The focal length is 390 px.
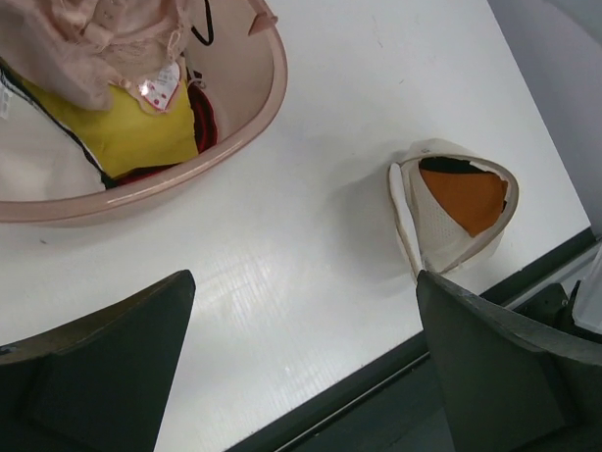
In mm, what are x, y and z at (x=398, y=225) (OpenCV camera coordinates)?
(97, -1, 381)

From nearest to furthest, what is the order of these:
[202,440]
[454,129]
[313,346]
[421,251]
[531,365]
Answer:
1. [531,365]
2. [202,440]
3. [313,346]
4. [421,251]
5. [454,129]

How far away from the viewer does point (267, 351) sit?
0.437 metres

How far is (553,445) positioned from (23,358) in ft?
0.312

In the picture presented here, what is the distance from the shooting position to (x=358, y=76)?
567mm

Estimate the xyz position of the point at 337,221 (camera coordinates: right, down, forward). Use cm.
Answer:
(4.8, -0.6, 50.3)

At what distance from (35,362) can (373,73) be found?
1.944ft

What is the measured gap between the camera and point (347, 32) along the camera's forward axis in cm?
57.8

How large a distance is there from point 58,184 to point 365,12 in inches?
20.13

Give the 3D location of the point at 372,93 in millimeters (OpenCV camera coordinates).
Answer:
(105, -196, 569)

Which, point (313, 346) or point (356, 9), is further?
point (356, 9)

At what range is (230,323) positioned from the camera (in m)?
0.430

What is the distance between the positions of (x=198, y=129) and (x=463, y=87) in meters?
0.463

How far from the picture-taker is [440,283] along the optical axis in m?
0.122

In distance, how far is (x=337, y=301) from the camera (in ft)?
1.574

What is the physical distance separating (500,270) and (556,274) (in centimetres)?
12.6

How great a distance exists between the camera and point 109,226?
407 millimetres

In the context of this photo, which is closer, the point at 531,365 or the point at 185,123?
the point at 531,365

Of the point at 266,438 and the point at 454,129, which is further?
the point at 454,129

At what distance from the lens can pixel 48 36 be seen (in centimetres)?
30.4

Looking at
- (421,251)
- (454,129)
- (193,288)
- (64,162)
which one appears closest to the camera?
(193,288)

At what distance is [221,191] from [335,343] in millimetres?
230

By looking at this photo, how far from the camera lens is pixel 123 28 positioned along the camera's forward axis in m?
0.308
